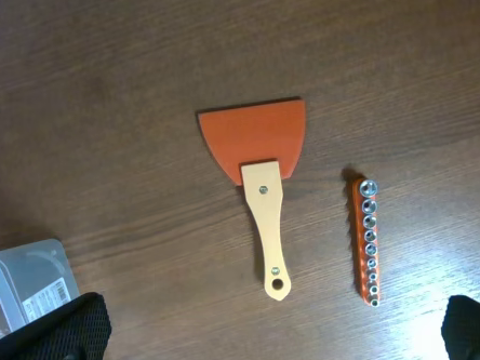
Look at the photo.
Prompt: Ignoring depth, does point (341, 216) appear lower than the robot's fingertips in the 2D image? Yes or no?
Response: no

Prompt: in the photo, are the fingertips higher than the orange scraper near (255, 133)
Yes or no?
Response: no

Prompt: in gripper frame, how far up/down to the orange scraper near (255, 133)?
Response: 2.2 centimetres down

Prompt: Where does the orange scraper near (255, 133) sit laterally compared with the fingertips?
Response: 1.7 centimetres left

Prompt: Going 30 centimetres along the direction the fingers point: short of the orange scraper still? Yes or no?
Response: no

